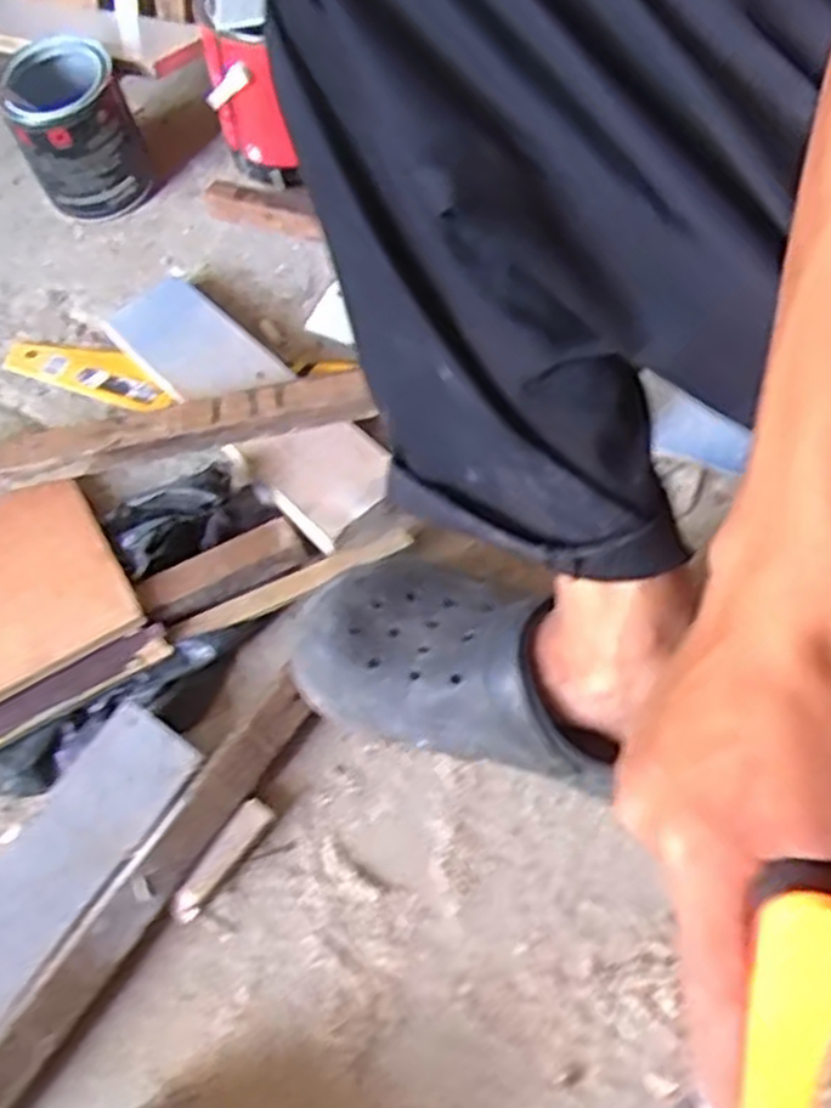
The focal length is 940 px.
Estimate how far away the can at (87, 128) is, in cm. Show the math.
Endpoints: (38, 41), (108, 220)
True size ≈ 18.0 cm
Apparent size = √((108 - 38)² + (220 - 41)²) = 192 px
Depth = focal length × true size / apparent size = 940 × 18.0 / 192 = 88.1 cm
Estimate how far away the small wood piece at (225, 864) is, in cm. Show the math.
Endpoints: (265, 804), (175, 920)
True size ≈ 8.9 cm
Apparent size = √((265 - 175)² + (920 - 804)²) = 147 px
Depth = focal length × true size / apparent size = 940 × 8.9 / 147 = 56.9 cm
